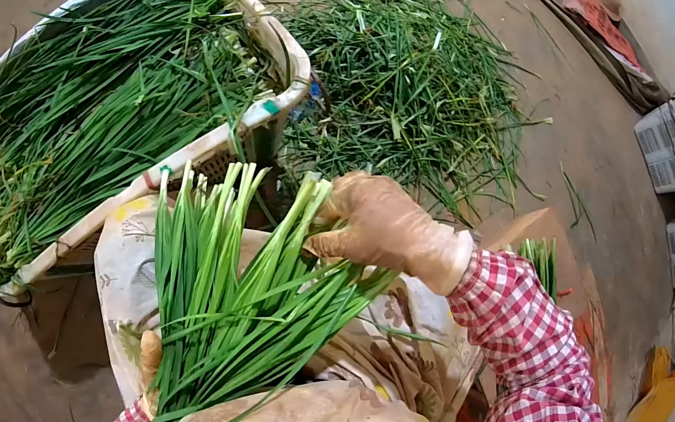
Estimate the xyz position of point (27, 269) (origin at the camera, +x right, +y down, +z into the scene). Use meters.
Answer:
(-0.481, 0.075, 0.341)

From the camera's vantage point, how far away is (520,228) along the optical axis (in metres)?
0.640

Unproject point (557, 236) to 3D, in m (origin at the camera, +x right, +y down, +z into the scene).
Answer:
(0.494, 0.037, 0.617)

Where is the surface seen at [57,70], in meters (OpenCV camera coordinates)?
(-0.495, -0.292, 0.410)

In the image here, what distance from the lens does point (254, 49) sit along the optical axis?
0.540 m

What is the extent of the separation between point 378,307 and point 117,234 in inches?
14.47

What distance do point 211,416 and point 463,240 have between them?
9.95 inches

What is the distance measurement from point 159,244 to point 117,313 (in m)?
0.103

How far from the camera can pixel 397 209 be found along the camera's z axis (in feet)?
0.858

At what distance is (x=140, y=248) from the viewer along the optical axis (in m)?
0.320

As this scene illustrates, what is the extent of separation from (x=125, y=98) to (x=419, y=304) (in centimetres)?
57.3

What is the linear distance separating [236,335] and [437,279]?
0.179m

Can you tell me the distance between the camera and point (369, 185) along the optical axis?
27.7cm

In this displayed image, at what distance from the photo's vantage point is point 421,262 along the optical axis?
0.243 m

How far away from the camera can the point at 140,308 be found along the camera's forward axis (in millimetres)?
311

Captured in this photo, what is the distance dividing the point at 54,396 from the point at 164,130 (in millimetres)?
841

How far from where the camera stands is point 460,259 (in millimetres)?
238

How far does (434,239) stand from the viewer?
245mm
